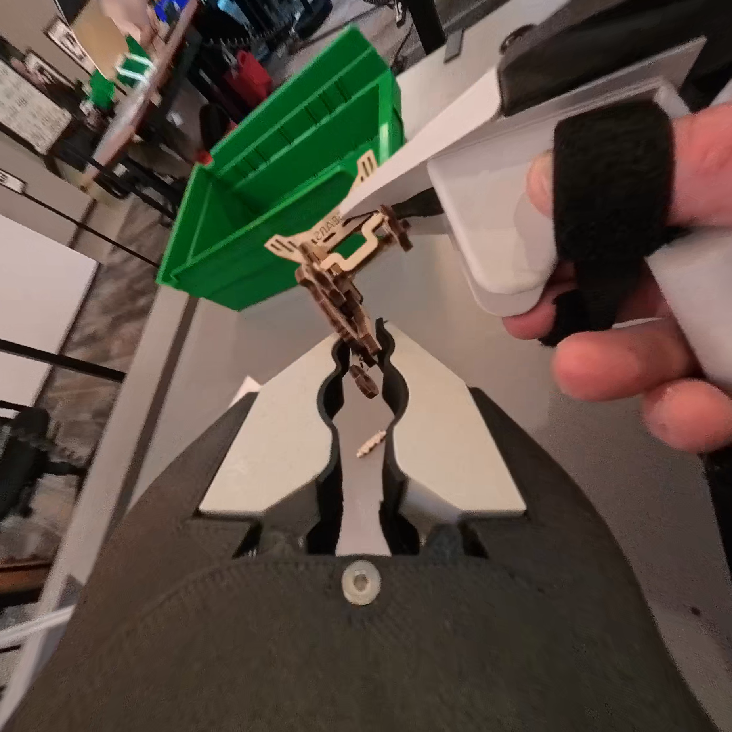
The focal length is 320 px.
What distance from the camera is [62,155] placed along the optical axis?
222.4 cm

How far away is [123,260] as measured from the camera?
358.4 centimetres

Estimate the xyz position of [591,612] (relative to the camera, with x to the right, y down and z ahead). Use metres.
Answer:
(0.035, 0.038, 0.050)

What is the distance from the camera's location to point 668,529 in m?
0.16

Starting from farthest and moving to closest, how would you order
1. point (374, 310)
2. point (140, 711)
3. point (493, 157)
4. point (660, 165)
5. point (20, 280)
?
point (20, 280) > point (374, 310) > point (493, 157) > point (660, 165) > point (140, 711)

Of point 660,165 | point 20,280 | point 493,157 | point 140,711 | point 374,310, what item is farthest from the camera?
point 20,280

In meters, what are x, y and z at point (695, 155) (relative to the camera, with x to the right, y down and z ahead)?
(0.065, -0.042, 0.062)

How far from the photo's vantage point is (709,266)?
0.249 ft

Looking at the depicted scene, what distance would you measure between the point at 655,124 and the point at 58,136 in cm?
179.0

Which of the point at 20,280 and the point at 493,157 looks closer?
the point at 493,157

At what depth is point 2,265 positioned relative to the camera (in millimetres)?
3250

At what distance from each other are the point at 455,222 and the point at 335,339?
0.06m

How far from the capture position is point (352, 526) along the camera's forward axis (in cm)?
24.8

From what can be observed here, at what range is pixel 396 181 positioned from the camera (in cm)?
10.7

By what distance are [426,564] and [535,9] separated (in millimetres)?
508

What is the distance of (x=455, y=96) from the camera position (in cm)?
34.6

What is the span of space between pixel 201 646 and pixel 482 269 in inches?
4.04

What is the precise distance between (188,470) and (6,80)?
5.917ft

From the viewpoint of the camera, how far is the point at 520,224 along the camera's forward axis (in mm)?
91

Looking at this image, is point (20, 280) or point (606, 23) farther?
point (20, 280)

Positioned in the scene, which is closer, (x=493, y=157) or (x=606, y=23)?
(x=606, y=23)

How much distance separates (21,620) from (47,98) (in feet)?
9.27

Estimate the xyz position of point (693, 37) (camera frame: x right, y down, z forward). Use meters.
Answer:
(0.069, -0.070, 0.066)
